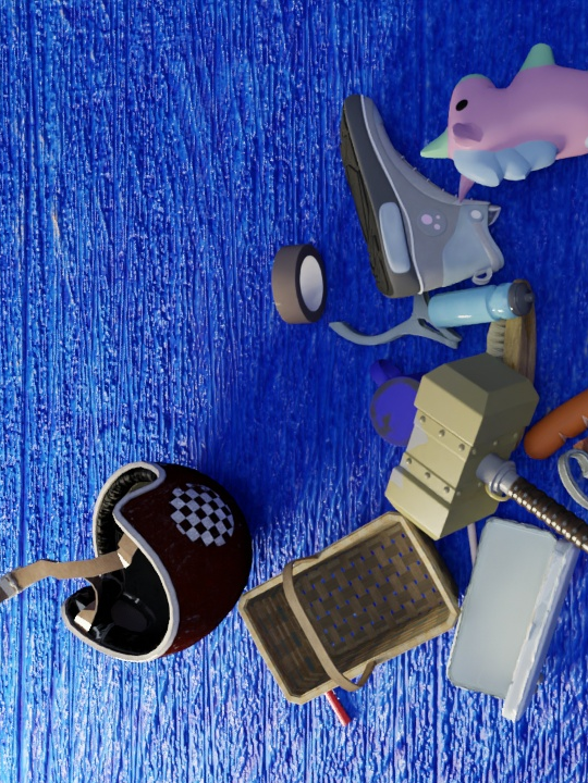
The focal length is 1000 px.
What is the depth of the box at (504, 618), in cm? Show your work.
Edges: (534, 526), (483, 693)
True span across the view ≈ 19.5 cm
Span in pixels = √((534 − 483)² + (693 − 526)²) = 175 px
Depth = focal length × true span / span in pixels = 1000 × 19.5 / 175 = 111.4 cm
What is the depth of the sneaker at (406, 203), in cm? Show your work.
Edges: (356, 94), (411, 296)
True span across the view ≈ 23.9 cm
Span in pixels = √((411 − 356)² + (296 − 94)²) = 209 px
Depth = focal length × true span / span in pixels = 1000 × 23.9 / 209 = 114.4 cm
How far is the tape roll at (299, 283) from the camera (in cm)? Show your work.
Edges: (299, 244), (299, 323)
True span across the view ≈ 9.4 cm
Span in pixels = 323 − 244 = 79 px
Depth = focal length × true span / span in pixels = 1000 × 9.4 / 79 = 119.0 cm
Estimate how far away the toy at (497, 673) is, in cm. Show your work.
Edges: (447, 670), (541, 668)
True span across the view ≈ 11.1 cm
Span in pixels = √((541 − 447)² + (670 − 668)²) = 94 px
Depth = focal length × true span / span in pixels = 1000 × 11.1 / 94 = 118.1 cm
